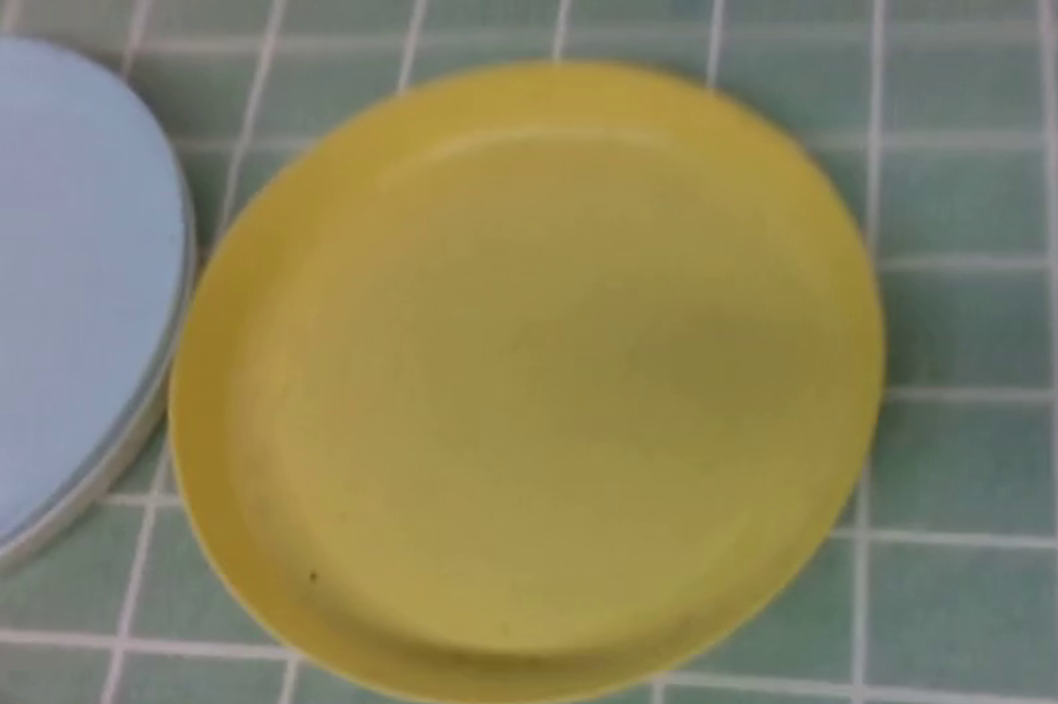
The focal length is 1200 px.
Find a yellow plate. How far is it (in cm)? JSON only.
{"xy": [529, 367], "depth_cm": 33.5}
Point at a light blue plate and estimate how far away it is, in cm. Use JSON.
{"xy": [94, 208], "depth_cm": 36.8}
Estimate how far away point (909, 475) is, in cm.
31.1
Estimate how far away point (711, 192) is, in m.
0.347
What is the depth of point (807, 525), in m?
0.298
